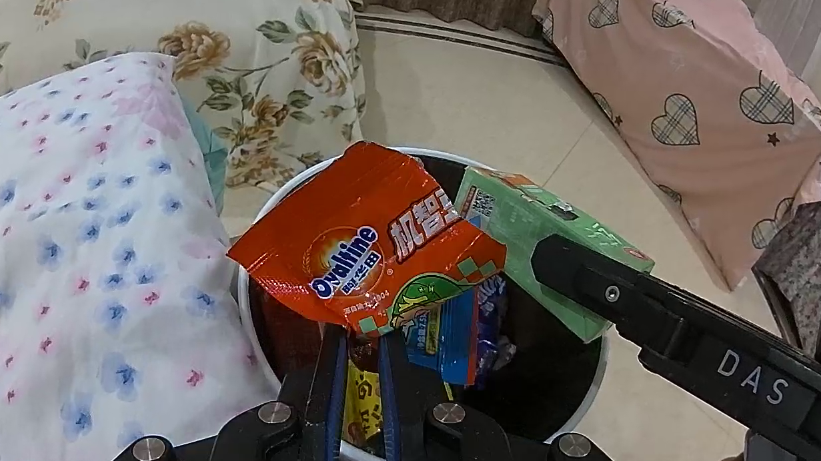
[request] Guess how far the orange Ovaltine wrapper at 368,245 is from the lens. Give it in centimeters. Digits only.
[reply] 10.4
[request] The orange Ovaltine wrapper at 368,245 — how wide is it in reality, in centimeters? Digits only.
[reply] 5.1
